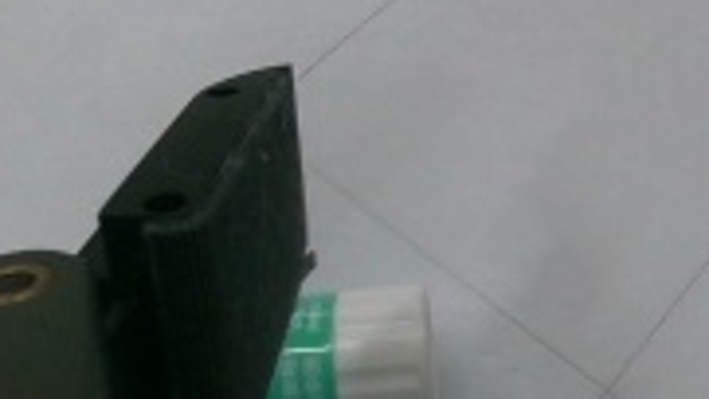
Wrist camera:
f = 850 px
Query: The spot at pixel <283, 369> further away than the spot at pixel <577, 252>? Reply YES or NO.
Result: NO.
Query: How big is the depth gap between the spot at pixel <233, 25> and the spot at pixel <468, 174>? Answer in cm. A rough figure will do.
Result: 3 centimeters.
Query: How far is the spot at pixel <468, 174> located from the spot at pixel <283, 369>? Answer in cm. A rough figure will do.
Result: 6 centimeters.
Query: Estimate how far the spot at pixel <37, 107> lies from the spot at pixel <233, 25> in the physical scene. Answer in cm. A rough figure will do.
Result: 5 centimeters.
Query: How far from the spot at pixel <577, 252> is the spot at pixel <354, 107>? Answer in cm. A rough figure will do.
Result: 6 centimeters.
Query: How much distance separates the camera from the spot at pixel <354, 107>? Answer in cm. A rough figure will do.
Result: 18 centimeters.
Query: How far is the spot at pixel <307, 158> from me, looking through this camera? Answer in cm. A rough figure will do.
Result: 18 centimeters.
Query: Quick one: depth of the spot at pixel <37, 107>? Answer in cm. A rough figure will do.
Result: 20 centimeters.
